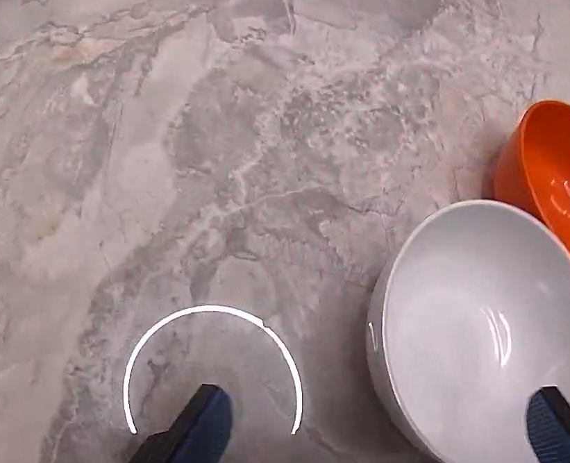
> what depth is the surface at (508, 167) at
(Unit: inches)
about 7.5 inches
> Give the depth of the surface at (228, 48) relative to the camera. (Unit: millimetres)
about 222 millimetres
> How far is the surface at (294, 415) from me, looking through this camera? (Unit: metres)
about 0.163 metres
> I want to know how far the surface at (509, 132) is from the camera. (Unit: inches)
about 9.9 inches
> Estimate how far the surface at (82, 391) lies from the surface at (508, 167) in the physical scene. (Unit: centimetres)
about 21.6 centimetres
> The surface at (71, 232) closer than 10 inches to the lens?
yes
